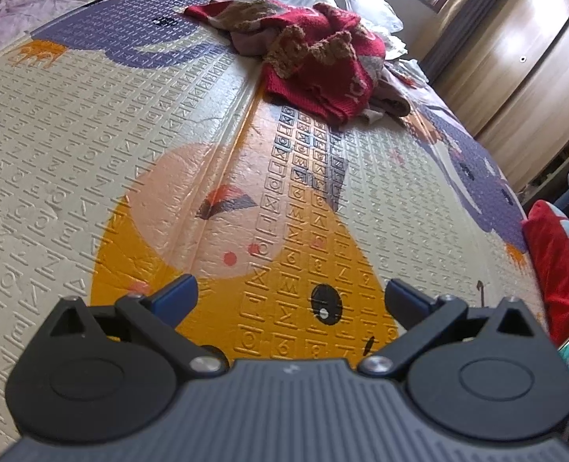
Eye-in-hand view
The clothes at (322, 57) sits 0.42 m from the camera.
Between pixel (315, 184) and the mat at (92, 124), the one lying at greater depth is pixel (315, 184).
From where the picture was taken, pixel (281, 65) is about 0.41 m away.
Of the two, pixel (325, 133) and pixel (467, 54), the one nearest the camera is pixel (325, 133).
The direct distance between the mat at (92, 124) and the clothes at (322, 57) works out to 0.37 m.
